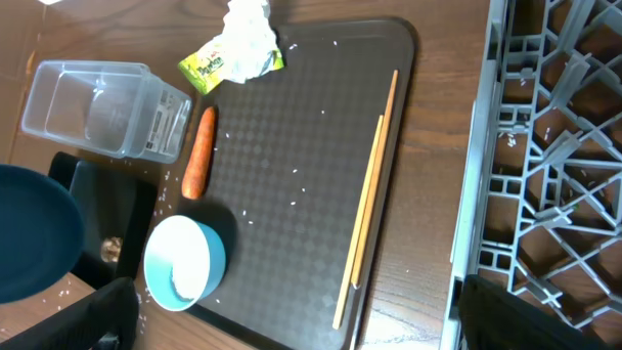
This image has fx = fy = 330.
With image rows numbered from the top starting at zero, is the row number of the carrot smaller than that of the soft tissue?
No.
If a plan requires the carrot to be right of the gripper in the camera view, is that requirement met?
No.
